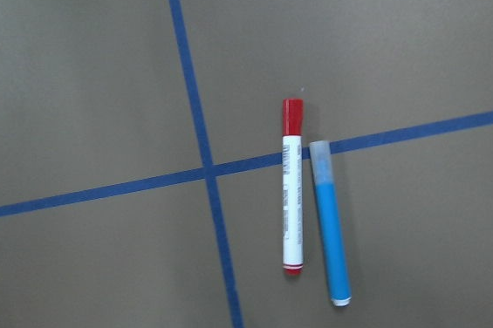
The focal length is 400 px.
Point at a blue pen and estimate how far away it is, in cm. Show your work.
Location: (320, 156)
Endpoints: (318, 141), (342, 305)
Size in the image = √((342 - 318)² + (305 - 141)²) = 166 px
Actual size ≈ 13.1 cm
Depth = focal length · actual size / size in the image = 400 · 13.1 / 166 = 31.6 cm
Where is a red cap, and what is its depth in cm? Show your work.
Location: (291, 105)
Endpoints: (292, 99), (292, 134)
Size in the image = 134 - 99 = 35 px
Actual size ≈ 2.9 cm
Depth = focal length · actual size / size in the image = 400 · 2.9 / 35 = 33.1 cm
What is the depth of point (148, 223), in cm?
36.4
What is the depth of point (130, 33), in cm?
37.0
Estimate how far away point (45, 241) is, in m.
0.386
